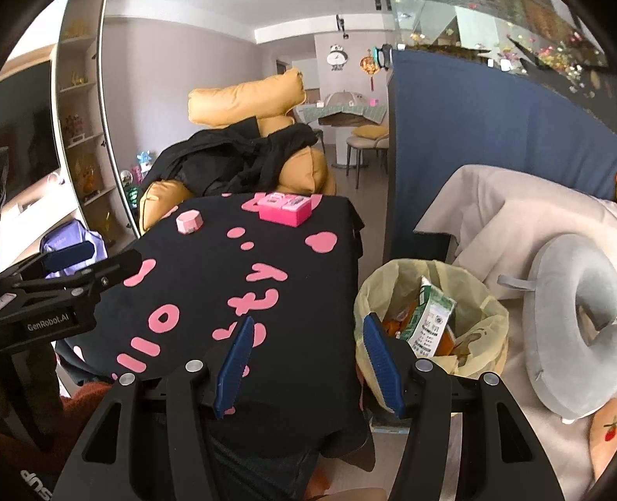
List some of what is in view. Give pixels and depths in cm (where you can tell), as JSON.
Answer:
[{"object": "grey neck pillow", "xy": [569, 320]}, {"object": "yellow bag", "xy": [485, 305], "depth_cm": 27.9}, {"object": "small pink octagonal box", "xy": [189, 222], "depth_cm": 53.3}]

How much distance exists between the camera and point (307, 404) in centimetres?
22.0

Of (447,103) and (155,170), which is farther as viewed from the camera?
(155,170)

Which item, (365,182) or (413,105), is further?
(365,182)

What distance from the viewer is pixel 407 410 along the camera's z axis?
6.1 centimetres

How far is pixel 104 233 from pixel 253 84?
5.586 ft

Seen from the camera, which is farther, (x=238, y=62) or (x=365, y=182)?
(x=238, y=62)

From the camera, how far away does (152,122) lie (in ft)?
6.167

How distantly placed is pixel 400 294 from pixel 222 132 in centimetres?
96.8

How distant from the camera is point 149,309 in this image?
1.084 feet

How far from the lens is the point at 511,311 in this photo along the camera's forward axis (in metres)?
0.304

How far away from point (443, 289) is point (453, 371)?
19.5 cm

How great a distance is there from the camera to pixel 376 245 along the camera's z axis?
144.3 cm

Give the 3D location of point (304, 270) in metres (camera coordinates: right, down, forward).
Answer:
(-0.007, 0.035, 0.410)

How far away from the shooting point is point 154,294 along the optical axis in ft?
1.189

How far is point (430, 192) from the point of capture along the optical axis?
537 mm

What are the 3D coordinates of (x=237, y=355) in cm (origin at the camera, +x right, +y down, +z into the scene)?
(-2.9, 4.3, 9.0)

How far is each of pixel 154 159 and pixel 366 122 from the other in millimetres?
2268
